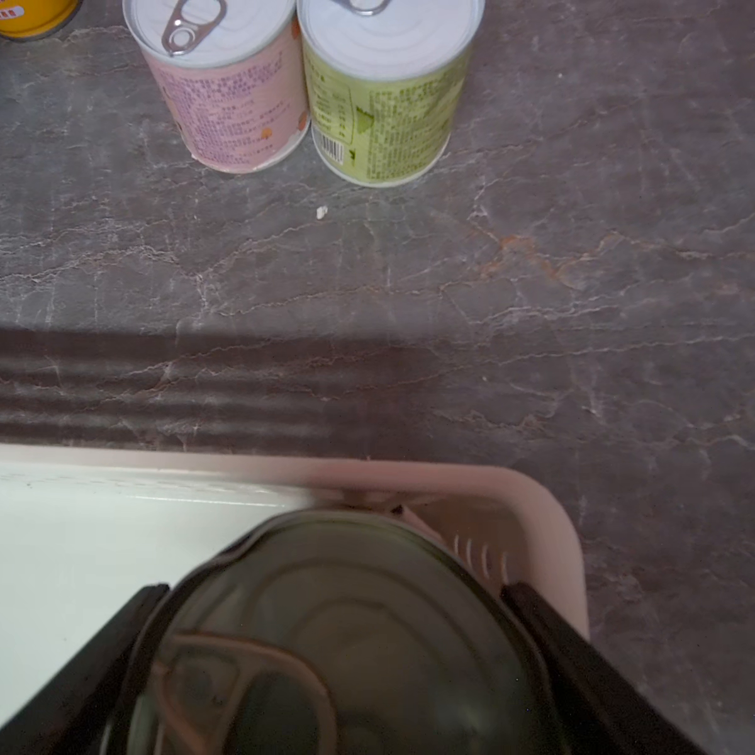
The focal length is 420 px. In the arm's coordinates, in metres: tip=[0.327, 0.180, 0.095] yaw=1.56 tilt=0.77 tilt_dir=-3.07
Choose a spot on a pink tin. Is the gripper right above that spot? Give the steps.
Pink tin: at (221, 51)
Spot straight below the gripper: (332, 611)
Offset right in the image ≈ -0.048 m
Offset up in the image ≈ 0.187 m
Image right, in the arm's axes = (cos(yaw), sin(yaw)) = (cos(1.56), sin(1.56)) = (0.011, 1.000)
Image up, in the arm's axes = (-sin(yaw), cos(yaw)) = (-1.000, 0.011)
Move = offset right × image right + offset up × image up = -0.048 × (0.011, 1.000) + 0.187 × (-1.000, 0.011) = (-0.188, -0.046) m
New position = tip + move = (0.327, 0.180) + (-0.188, -0.046) = (0.139, 0.134) m
Distance to move = √((-0.188)² + (-0.046)²) = 0.194 m
Lined up (within 0.02 m)? 0.194 ≥ 0.02, so no
